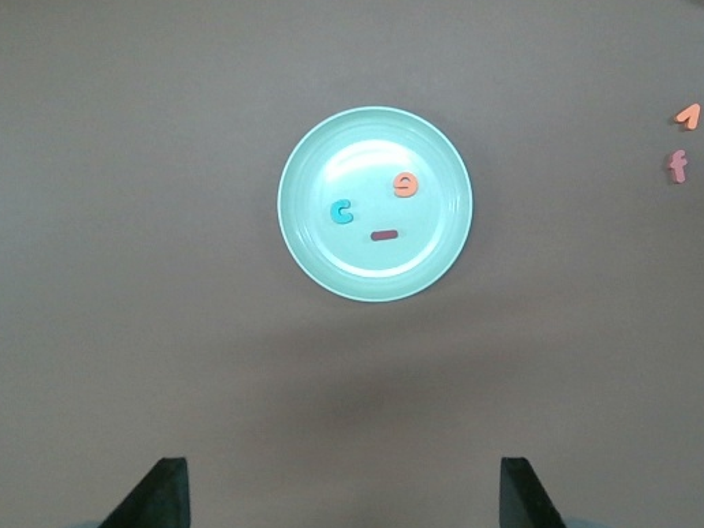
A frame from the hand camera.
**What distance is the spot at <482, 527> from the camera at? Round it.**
60cm

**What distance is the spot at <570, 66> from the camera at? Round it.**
53cm

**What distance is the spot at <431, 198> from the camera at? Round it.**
55cm

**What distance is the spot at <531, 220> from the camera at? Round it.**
55cm

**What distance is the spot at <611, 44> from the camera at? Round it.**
53cm

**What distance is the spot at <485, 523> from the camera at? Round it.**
60cm

